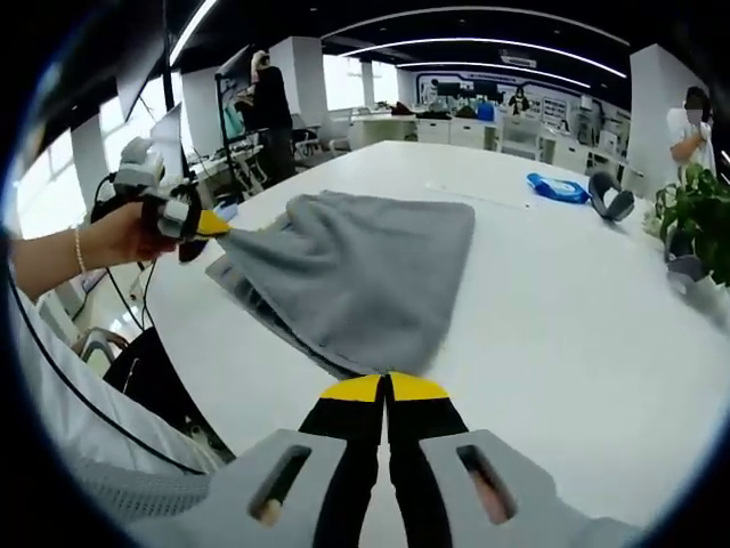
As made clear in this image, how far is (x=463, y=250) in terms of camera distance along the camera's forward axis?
1.073 ft

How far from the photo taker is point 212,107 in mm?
2759

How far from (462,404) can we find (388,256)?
214 millimetres

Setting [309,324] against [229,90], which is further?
[229,90]

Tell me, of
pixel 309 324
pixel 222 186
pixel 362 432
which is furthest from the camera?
pixel 222 186

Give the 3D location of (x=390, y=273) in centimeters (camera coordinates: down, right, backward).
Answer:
(0.9, 1.6, -29.9)

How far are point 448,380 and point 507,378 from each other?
5.4cm

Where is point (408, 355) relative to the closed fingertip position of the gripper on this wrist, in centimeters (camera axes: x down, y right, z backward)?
(2.6, 1.7, -7.9)

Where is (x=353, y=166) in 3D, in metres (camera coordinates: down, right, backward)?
(-0.328, -0.082, -0.745)

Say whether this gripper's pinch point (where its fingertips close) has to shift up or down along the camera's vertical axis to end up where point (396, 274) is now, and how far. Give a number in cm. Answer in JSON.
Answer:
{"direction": "up", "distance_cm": 4.5}

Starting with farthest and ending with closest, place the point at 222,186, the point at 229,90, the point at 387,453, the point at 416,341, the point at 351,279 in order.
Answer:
the point at 222,186
the point at 229,90
the point at 351,279
the point at 416,341
the point at 387,453

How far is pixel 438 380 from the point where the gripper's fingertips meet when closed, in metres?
0.081

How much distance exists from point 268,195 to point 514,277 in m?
0.617

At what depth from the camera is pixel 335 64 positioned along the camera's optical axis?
3.825 meters

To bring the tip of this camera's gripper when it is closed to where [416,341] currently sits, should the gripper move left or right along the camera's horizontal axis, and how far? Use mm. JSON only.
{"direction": "right", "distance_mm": 25}

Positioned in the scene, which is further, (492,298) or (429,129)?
(429,129)

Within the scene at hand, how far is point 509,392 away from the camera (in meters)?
0.163

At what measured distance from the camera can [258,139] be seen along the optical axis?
188.5 cm

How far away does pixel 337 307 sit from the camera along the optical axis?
26.1cm

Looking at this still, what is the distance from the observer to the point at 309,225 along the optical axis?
0.380 metres

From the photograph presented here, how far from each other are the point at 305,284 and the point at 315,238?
9.5 cm

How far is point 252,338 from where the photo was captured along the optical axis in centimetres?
23.2

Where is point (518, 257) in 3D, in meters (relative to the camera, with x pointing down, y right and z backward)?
(-0.012, 0.202, -0.306)

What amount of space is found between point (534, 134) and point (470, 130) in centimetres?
74.7

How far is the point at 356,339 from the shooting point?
0.225 meters

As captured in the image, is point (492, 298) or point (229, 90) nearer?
point (492, 298)

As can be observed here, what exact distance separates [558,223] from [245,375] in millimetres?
561
